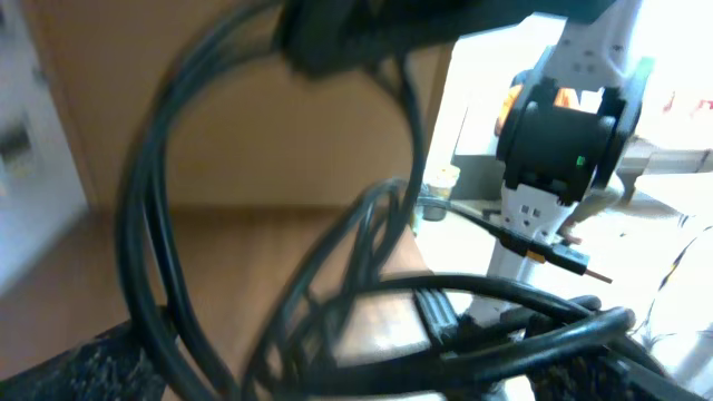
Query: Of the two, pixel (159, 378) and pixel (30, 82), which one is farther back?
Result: pixel (30, 82)
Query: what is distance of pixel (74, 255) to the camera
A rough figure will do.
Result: approximately 73 centimetres
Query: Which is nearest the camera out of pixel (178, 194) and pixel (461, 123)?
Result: pixel (178, 194)
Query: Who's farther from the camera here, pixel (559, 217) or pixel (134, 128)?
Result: pixel (134, 128)
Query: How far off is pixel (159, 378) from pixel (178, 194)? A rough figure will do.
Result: approximately 93 centimetres
